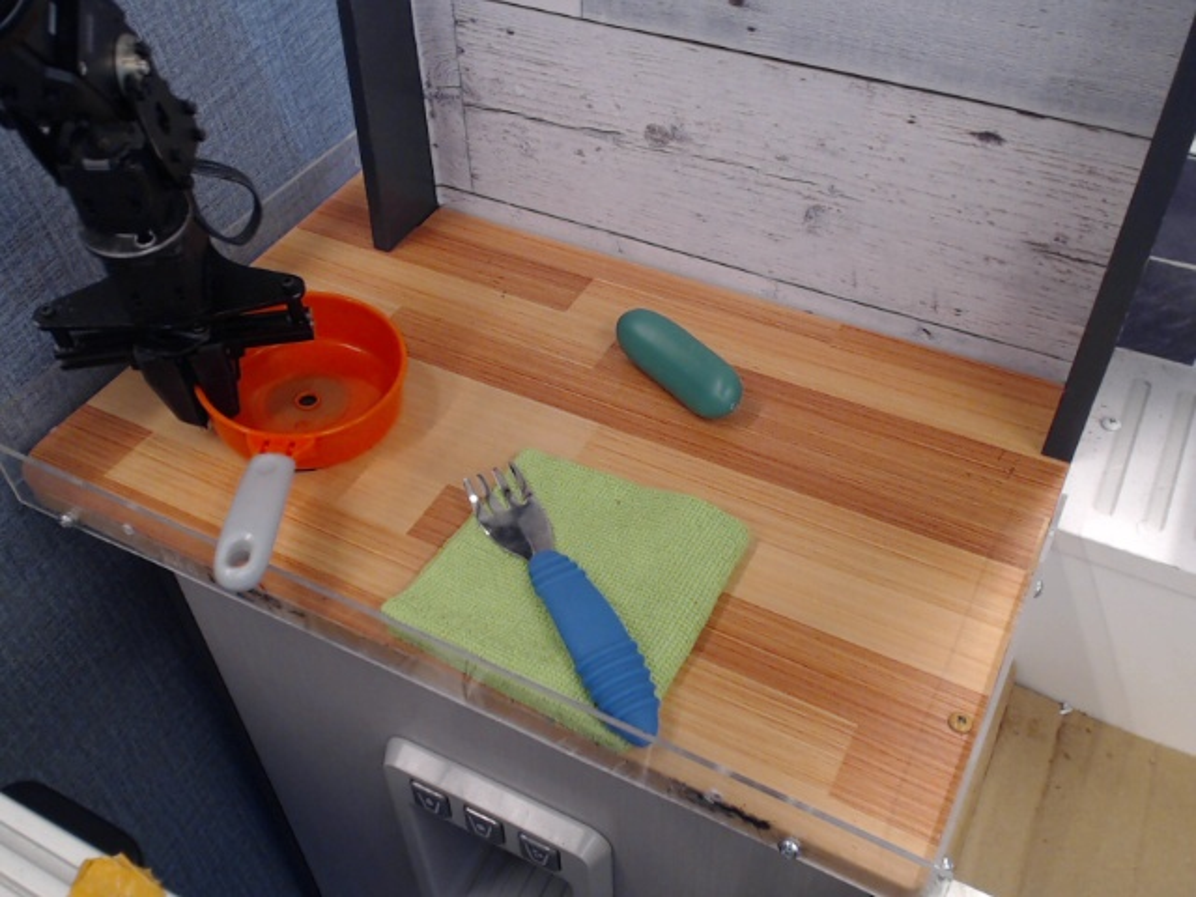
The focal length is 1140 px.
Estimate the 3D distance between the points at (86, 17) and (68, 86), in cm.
2.4
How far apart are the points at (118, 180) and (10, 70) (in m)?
0.078
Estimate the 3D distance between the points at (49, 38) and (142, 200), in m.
0.080
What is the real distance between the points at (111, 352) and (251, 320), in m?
0.056
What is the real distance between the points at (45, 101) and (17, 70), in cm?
2.8
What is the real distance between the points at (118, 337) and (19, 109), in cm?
12.5
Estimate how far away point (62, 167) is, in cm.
37.8
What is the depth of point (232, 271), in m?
0.457
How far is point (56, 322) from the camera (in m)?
0.440
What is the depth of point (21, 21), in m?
0.281
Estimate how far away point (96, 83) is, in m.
0.333
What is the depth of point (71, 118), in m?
0.350
